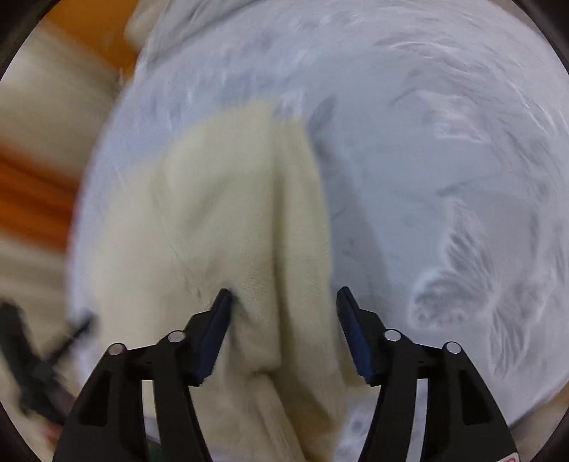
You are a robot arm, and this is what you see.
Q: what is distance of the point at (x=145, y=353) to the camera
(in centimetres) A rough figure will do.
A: Close to 6 cm.
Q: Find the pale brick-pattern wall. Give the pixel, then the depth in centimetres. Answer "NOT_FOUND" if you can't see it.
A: NOT_FOUND
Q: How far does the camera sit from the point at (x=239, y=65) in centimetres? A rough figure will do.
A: Looks like 31 cm.
